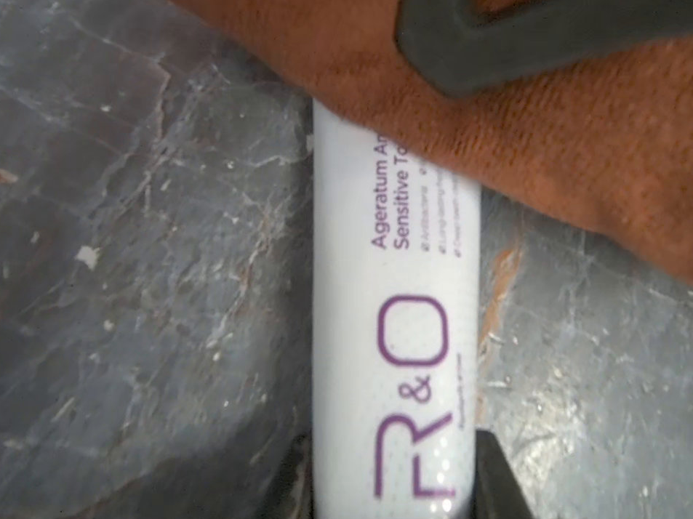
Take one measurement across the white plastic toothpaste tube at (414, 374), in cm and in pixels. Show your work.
Real size ≈ 2.8 cm
Edges: (313, 374), (475, 374)
Size in the image = 475 - 313 = 162 px
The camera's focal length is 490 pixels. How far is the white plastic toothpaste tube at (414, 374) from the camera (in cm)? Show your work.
Distance = focal length × real size / size in the image = 490 × 2.8 / 162 = 8.5 cm
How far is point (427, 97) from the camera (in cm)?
8.9
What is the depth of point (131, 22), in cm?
11.7
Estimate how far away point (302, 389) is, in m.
0.101
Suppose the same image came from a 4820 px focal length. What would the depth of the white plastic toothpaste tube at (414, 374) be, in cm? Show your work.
Distance = focal length × real size / size in the image = 4820 × 2.8 / 162 = 83.3 cm
